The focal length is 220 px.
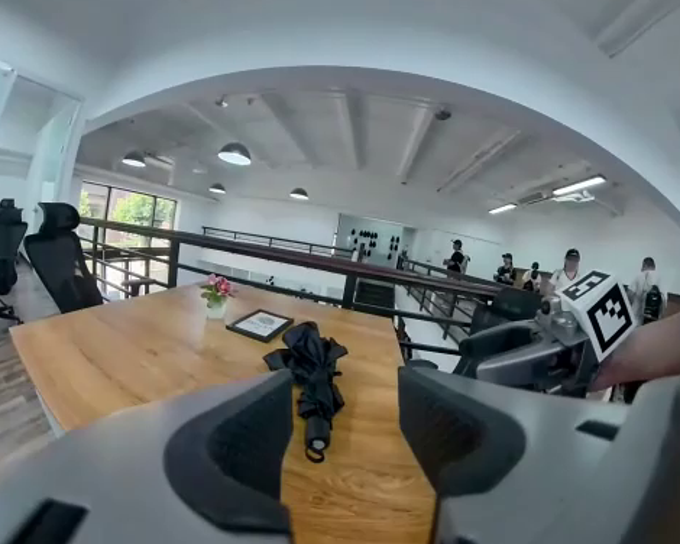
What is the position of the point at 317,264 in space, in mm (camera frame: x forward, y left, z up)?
(1199, 124, 44)

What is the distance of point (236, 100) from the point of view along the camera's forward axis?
10.004 ft

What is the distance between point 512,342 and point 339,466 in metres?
0.309

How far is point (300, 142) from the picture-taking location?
15.232ft

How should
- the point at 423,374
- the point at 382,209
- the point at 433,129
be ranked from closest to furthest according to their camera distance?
the point at 423,374 → the point at 433,129 → the point at 382,209

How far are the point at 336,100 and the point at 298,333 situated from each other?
13.399 feet

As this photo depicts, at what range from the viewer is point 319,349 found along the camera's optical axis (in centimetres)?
45.5

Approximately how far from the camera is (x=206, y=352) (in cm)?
48.8

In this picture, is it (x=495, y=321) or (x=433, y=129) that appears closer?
(x=495, y=321)

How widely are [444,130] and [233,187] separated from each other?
6071 millimetres

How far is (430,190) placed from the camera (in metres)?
5.503

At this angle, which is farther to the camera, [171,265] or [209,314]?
[171,265]

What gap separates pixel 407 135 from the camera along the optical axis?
12.534 ft

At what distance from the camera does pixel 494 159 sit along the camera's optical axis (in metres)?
3.491

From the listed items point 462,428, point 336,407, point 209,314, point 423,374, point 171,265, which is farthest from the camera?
point 171,265

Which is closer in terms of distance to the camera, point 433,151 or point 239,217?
point 433,151

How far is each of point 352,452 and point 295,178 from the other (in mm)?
6673

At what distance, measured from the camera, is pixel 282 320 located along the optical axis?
0.782 meters

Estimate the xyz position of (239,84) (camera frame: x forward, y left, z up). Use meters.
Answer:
(1.226, 0.757, 1.388)

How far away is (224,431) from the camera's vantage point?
55 millimetres

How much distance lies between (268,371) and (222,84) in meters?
1.945

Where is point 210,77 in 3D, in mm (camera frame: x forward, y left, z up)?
(1115, 953, 1407)

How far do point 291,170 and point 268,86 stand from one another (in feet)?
17.029
